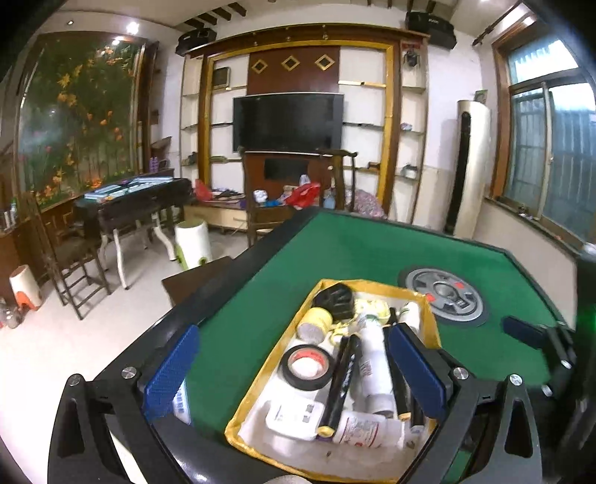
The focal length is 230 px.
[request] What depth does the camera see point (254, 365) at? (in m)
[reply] 0.245 metres
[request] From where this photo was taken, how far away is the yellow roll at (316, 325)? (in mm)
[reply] 272 millimetres
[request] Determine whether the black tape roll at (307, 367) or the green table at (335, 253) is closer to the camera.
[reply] the black tape roll
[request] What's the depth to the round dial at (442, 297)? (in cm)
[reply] 37.5 centimetres
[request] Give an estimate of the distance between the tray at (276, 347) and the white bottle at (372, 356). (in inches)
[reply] 4.3 inches
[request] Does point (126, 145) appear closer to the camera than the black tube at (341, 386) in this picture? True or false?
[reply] false
